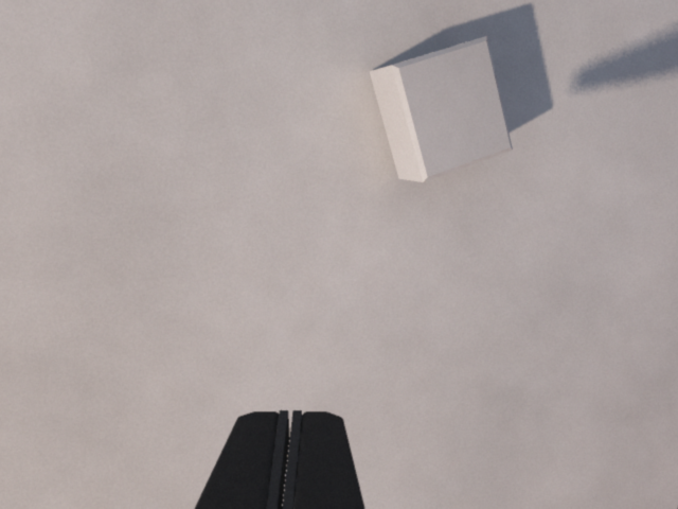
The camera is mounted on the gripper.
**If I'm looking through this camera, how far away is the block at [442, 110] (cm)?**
I'd estimate 19.6 centimeters.

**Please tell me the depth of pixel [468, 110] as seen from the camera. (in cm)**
Roughly 19.9 centimeters from the viewpoint.

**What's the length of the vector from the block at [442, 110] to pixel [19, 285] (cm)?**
Best guess: 13.3 centimeters.

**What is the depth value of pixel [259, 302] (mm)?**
Pixel [259, 302] sits about 212 millimeters away.

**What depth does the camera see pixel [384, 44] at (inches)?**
It's 8.3 inches away.

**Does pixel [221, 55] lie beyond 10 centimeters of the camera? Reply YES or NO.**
YES

